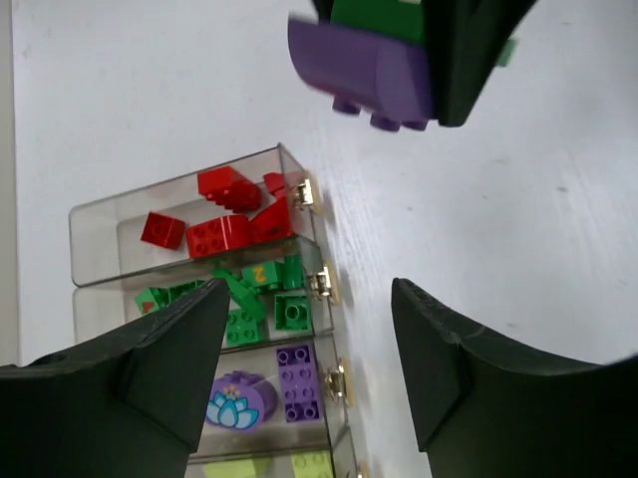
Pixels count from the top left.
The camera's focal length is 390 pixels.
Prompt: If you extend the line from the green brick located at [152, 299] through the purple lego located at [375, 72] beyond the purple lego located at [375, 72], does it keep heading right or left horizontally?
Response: right

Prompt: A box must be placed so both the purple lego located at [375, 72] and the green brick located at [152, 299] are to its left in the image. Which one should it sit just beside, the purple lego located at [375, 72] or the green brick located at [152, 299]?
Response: the purple lego

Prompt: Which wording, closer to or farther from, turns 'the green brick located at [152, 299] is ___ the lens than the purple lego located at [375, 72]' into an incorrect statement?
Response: closer to

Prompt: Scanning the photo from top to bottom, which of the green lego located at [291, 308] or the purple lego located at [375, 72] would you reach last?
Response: the green lego

